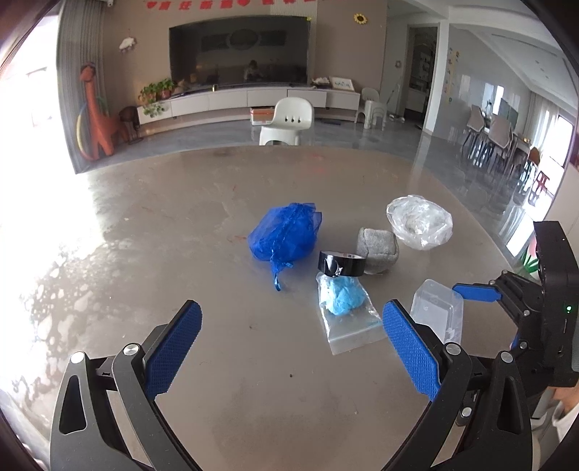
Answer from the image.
How far away does pixel (x=227, y=79) sit from the point where this was shot? No need to be exact.

About 6 feet.

From the camera, how far is pixel (x=257, y=75)? No need to be exact.

About 7 feet.

camera to pixel (x=146, y=95) distance pls
No need to be exact.

About 6 feet.

Pixel (x=257, y=75) to pixel (x=186, y=267), how far? No need to be exact.

About 9 feet.

